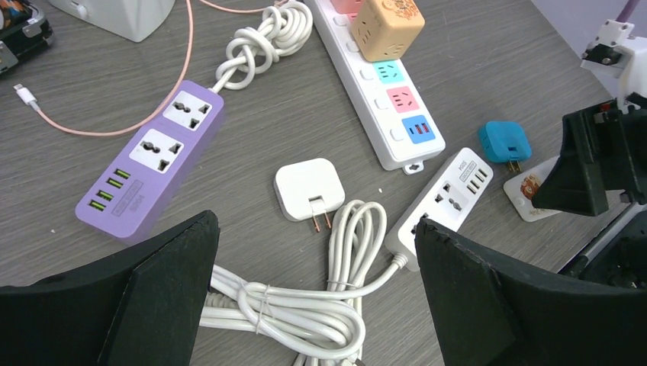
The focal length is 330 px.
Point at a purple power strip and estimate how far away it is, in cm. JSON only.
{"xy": [122, 205], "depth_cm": 26.4}
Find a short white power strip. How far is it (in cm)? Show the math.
Pixel: (443, 203)
Edge pixels: (420, 193), (459, 225)
Span in the image = sqrt((459 - 420)^2 + (225 - 193)^2) = 50 px
Physical span: about 5.2 cm
Distance from the camera = focal length * physical span / span in the image = 330 * 5.2 / 50 = 34.3 cm
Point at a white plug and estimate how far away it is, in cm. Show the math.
Pixel: (308, 188)
Edge pixels: (281, 205), (341, 185)
Span in the image = sqrt((341 - 281)^2 + (205 - 185)^2) = 63 px
Physical span: about 6.6 cm
Distance from the camera = focal length * physical span / span in the image = 330 * 6.6 / 63 = 34.6 cm
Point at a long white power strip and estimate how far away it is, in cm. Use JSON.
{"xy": [400, 129], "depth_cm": 37.2}
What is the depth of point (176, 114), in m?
0.305
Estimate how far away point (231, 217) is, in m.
0.314
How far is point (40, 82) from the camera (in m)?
0.311
